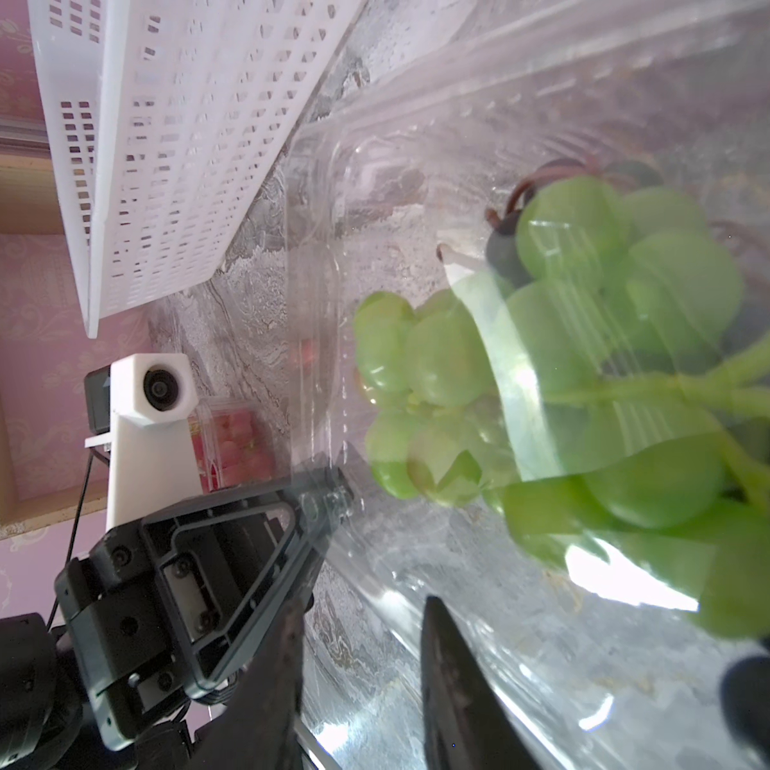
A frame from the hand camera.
what's the in-plane offset to the white basket at <199, 92> from the tool tip's line
Answer in a sentence.
Answer:
Move 6.5 centimeters left and 10.6 centimeters up to align with the white basket at <199, 92>.
What left/right and up/down correction puts the container at <645, 110> dead ahead of the jaws? Tell me briefly.
Answer:
7.4 centimeters right and 9.6 centimeters up.
After going 30 centimeters forward, am I still short of the white basket at <199, 92>? (Y/N)
Answer:
N
How far forward until the jaws are level with the container at <645, 110>? Tell me briefly.
Answer:
About 6.7 centimeters, forward only.
